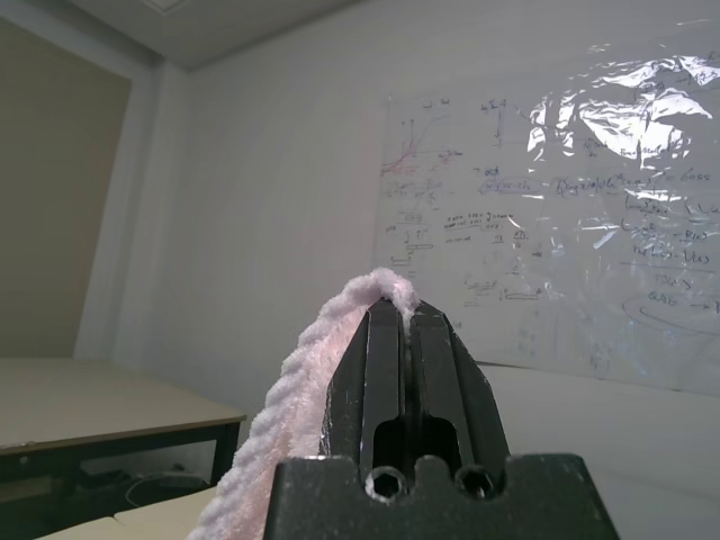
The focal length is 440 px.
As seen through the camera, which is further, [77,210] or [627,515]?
[77,210]

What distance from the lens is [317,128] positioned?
80.91 inches

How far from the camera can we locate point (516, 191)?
1453mm

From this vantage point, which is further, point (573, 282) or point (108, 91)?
point (108, 91)

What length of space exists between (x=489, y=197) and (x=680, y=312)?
0.635 meters

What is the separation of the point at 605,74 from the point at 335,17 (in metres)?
1.310

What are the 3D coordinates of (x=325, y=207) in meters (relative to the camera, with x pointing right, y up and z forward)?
(-0.124, 0.273, 1.937)

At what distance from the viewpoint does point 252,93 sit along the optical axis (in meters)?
2.395

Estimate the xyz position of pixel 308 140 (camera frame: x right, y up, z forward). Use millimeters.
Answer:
(-212, 609, 2079)

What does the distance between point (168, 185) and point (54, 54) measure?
33.69 inches

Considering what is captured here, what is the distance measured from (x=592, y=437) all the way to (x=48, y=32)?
3039 mm

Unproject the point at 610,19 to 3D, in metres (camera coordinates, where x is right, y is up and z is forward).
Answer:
(0.797, 0.782, 1.375)

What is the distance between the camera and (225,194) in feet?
7.809

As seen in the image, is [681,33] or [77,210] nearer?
[681,33]

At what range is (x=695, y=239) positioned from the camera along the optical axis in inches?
45.20

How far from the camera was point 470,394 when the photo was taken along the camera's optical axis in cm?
8.7

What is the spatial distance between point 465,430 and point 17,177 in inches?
108.95

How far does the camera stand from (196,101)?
106.64 inches

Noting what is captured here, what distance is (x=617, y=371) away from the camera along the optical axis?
119.9 centimetres

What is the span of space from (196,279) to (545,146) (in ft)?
5.927

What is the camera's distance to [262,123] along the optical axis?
2.305 metres
